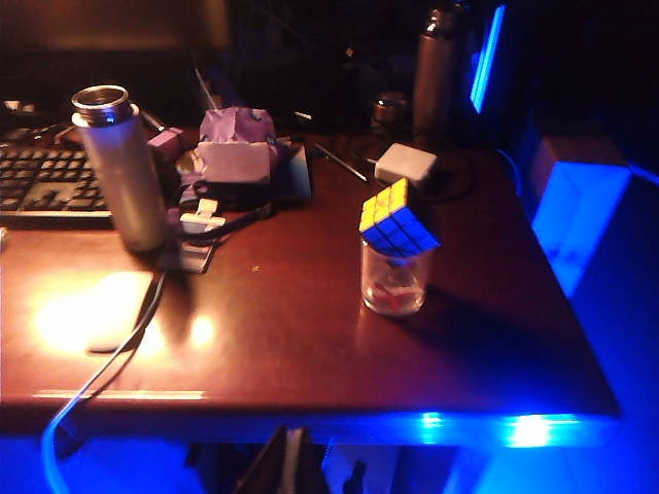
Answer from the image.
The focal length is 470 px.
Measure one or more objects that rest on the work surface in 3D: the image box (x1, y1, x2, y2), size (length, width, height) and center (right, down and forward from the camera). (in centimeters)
clear glass cup: [361, 241, 433, 317], [7.4, 3.1, 8.0], [6.9, 4.5, 51.2] cm

